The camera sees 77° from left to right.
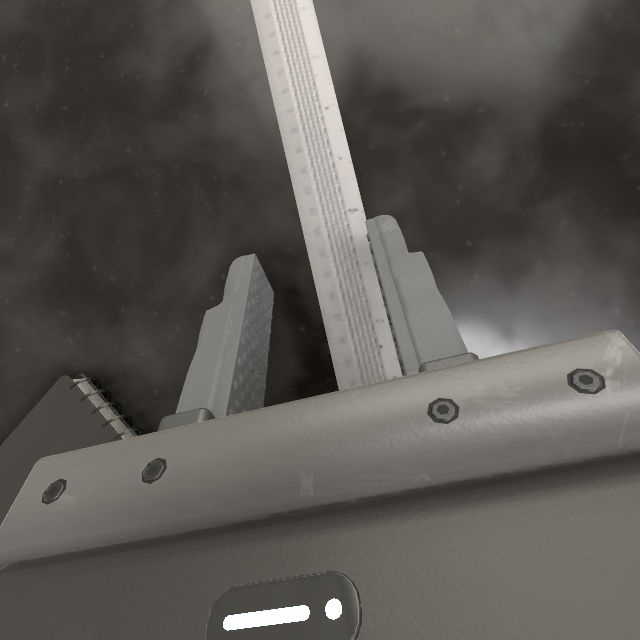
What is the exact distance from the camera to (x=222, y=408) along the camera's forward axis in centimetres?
9.5

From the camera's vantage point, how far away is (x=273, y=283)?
184mm

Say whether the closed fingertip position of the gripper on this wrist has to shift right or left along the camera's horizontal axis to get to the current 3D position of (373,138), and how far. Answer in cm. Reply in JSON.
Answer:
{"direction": "right", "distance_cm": 2.5}

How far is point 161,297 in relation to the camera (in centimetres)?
19.4

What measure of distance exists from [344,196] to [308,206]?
0.056ft

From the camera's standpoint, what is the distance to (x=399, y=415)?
0.208 ft

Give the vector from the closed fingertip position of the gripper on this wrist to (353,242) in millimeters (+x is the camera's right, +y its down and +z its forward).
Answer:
(16, -11, 24)

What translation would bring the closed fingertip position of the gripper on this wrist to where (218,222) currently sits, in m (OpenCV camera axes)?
(-0.047, -0.023, 0.039)

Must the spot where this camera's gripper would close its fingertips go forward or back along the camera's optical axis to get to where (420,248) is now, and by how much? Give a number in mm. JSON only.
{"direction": "forward", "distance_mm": 21}

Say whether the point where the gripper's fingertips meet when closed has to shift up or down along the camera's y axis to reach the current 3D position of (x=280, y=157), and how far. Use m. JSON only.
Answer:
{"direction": "up", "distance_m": 0.053}

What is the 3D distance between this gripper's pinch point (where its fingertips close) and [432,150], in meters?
0.075

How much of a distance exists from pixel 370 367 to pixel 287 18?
0.169 metres

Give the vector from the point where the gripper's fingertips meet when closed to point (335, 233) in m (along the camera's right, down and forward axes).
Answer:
(0.008, -0.015, 0.026)

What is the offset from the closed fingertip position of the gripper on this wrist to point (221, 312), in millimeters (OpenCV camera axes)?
(-29, 21, -28)

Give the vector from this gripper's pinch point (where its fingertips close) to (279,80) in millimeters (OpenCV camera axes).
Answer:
(-18, -90, 36)

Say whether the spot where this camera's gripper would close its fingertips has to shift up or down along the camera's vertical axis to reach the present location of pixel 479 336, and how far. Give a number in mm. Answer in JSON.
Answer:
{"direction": "down", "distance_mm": 30}

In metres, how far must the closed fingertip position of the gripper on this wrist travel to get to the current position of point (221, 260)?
0.059

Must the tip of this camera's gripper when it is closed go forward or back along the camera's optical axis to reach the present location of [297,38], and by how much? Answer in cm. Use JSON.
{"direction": "forward", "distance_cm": 3.6}

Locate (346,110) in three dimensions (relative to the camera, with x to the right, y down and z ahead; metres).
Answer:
(0.012, -0.096, 0.184)

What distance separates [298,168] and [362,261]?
0.053 metres
